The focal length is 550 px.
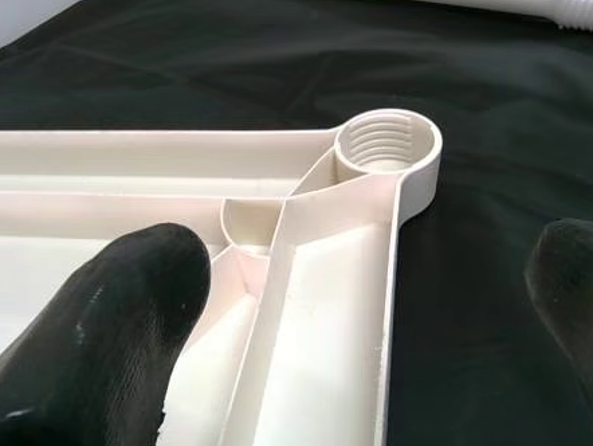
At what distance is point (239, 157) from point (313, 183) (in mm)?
52

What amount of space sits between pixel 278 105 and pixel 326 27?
0.119 meters

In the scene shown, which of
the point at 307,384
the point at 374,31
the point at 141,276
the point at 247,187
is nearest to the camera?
the point at 141,276

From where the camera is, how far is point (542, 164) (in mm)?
298

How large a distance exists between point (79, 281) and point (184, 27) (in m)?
0.475

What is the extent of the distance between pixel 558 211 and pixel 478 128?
78 mm

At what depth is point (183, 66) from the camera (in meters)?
0.448

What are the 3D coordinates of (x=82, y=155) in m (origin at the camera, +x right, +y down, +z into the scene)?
(-0.122, -0.039, 0.317)

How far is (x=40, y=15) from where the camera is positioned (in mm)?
566

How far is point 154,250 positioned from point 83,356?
0.025 meters

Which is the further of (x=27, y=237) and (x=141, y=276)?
(x=27, y=237)

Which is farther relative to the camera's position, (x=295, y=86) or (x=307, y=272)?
(x=295, y=86)

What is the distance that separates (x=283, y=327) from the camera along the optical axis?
9.03 inches

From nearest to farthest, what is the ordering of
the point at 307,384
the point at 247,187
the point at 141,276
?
1. the point at 141,276
2. the point at 307,384
3. the point at 247,187

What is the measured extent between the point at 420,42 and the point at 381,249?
0.234 meters

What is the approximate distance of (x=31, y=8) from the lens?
1.825 ft

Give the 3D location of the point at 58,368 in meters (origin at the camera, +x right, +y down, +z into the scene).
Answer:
(-0.026, 0.016, 0.062)

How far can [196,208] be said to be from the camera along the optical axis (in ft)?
0.846

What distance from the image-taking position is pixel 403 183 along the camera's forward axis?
9.79 inches

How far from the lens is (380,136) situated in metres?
0.284

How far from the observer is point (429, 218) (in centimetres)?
27.8

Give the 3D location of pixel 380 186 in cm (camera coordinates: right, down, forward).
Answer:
(3.9, -1.7, 25.0)
